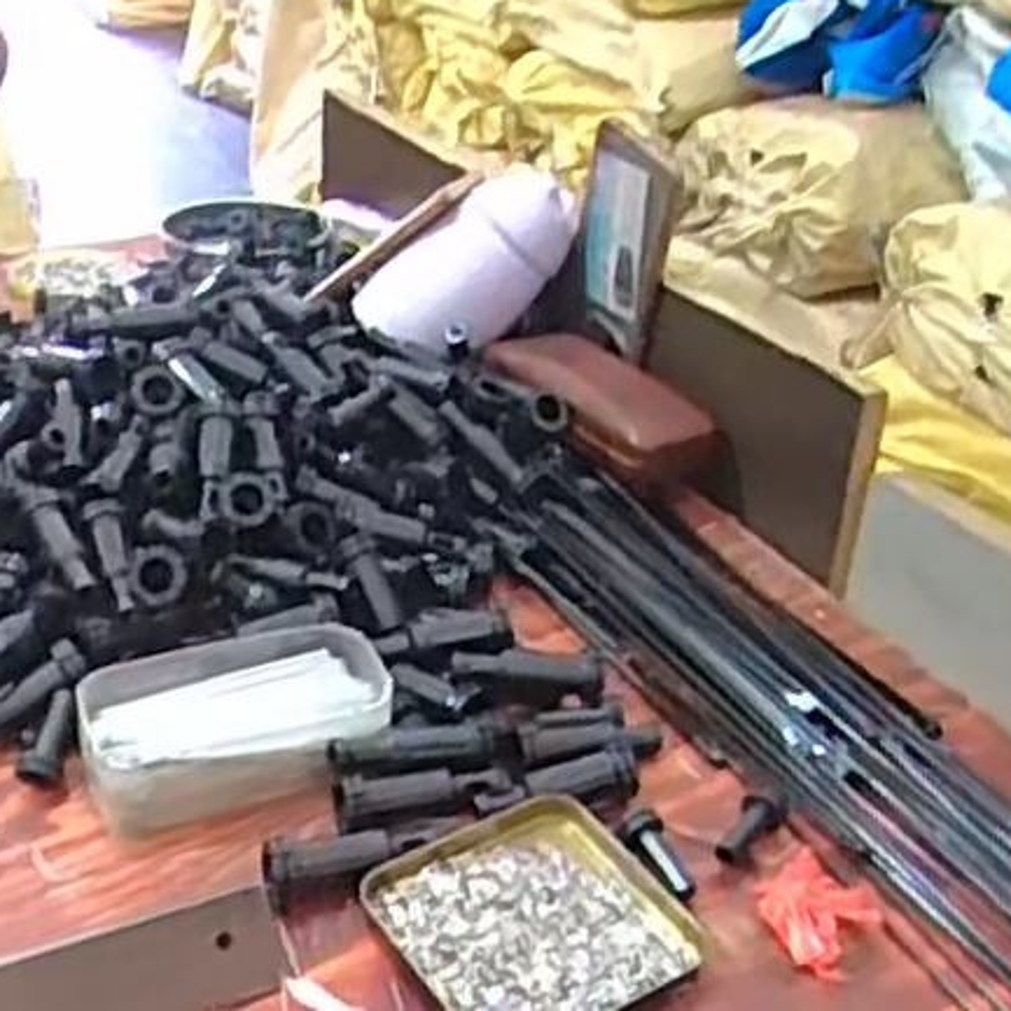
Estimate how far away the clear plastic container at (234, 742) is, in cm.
58.9
